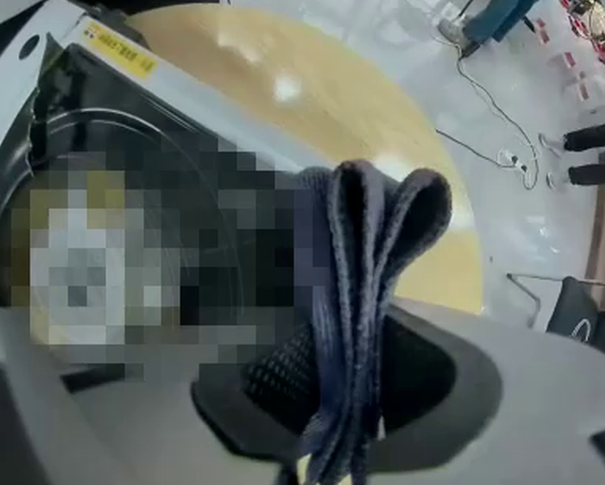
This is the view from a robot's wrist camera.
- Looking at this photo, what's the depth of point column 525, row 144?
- ~1.015 meters
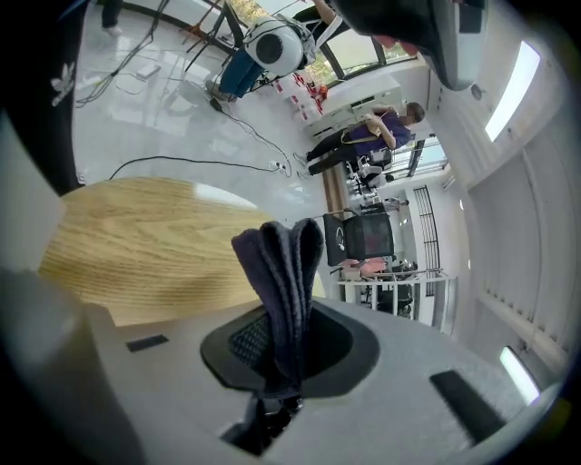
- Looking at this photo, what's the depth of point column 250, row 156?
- ~1.152 meters
